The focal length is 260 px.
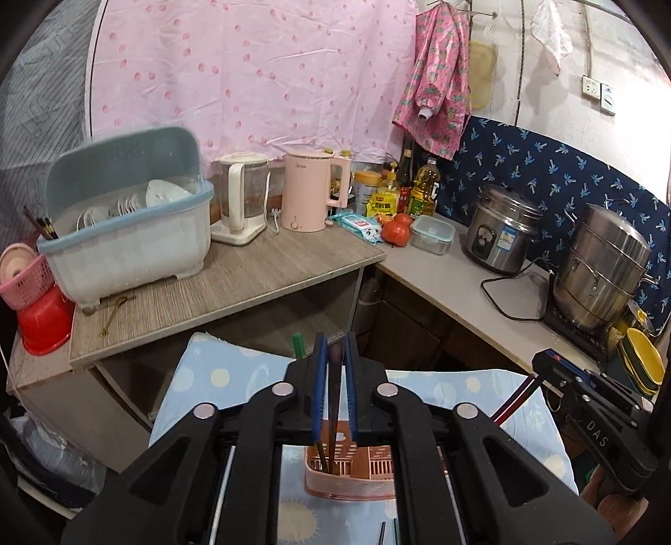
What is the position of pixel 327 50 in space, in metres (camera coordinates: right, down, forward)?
(-0.029, -0.753, 0.633)

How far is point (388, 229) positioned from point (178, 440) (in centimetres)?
81.7

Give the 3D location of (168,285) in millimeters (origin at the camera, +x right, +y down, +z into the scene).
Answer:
(-362, 28, 473)

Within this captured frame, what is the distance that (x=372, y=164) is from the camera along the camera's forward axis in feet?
3.521

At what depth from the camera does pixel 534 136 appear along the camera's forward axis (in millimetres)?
678

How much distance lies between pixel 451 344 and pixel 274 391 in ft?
2.453

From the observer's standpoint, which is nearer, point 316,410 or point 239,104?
point 316,410

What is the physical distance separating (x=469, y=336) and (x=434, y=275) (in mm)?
203

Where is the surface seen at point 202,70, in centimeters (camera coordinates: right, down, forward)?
(-34.4, -52.1, 44.4)

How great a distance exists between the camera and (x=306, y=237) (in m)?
0.742

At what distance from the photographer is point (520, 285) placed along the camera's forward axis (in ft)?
2.388

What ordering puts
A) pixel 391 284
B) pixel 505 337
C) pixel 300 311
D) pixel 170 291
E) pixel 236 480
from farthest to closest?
1. pixel 300 311
2. pixel 391 284
3. pixel 505 337
4. pixel 170 291
5. pixel 236 480

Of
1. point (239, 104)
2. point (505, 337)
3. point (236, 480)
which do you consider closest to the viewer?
point (236, 480)

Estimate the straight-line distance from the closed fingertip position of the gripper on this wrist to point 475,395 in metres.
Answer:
0.406

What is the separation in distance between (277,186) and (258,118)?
0.246 meters

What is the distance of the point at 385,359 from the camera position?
1.017 metres

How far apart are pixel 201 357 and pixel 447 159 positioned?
3.985ft

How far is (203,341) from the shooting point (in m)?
0.427

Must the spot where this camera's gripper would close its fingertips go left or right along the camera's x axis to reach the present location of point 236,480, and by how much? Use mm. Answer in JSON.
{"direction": "left", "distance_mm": 22}

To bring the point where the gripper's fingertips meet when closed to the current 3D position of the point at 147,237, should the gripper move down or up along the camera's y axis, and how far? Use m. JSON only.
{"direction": "up", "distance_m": 0.099}

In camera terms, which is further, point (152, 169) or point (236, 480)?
point (152, 169)

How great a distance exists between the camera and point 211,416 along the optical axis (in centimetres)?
6.1

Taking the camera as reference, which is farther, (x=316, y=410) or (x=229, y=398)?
(x=229, y=398)

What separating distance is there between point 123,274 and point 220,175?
15.18 inches

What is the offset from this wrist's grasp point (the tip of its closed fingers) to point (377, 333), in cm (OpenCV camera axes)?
(16.6, 21.1, 87.7)

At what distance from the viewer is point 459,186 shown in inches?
41.95

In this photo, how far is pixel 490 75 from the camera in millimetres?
766
